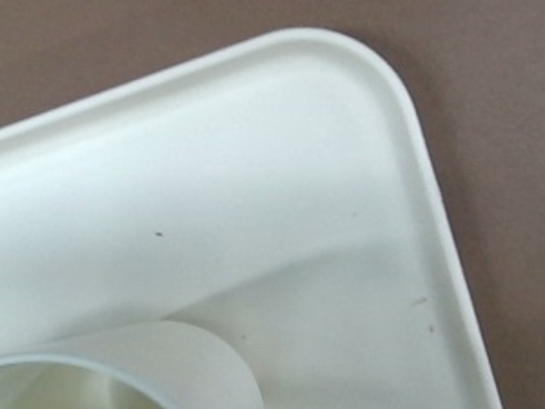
Relative to the camera, pixel x=369, y=219 sits at a depth of 20.6 cm.
Pixel x=227, y=84 has a depth from the camera of 21.1 cm.
The distance between the lens and pixel x=538, y=231 is 19.9 cm.
The direct distance between pixel x=227, y=84 and pixel x=109, y=4 works out to 4.6 cm.
The depth of pixel x=109, y=4 is 22.1 cm.
In camera coordinates, pixel x=258, y=291 has a depth of 21.4 cm.
